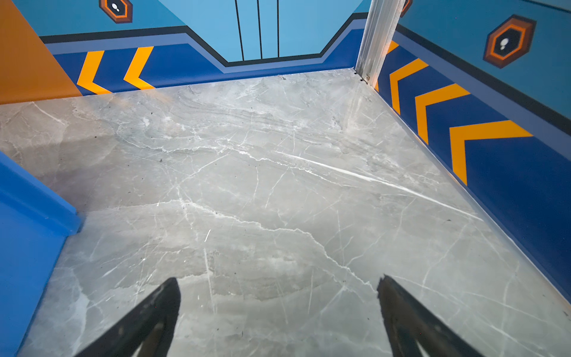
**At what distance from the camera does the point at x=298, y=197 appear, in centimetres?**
The point at x=298, y=197 sits about 22.1 centimetres away.

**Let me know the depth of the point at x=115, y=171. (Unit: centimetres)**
Close to 24.6 centimetres.

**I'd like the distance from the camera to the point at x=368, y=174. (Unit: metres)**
0.239 metres, roughly.

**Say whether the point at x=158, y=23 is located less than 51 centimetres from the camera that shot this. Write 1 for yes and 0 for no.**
1

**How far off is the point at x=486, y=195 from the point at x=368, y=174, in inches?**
About 6.7 inches apart.

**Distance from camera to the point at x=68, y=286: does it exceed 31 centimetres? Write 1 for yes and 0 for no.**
0

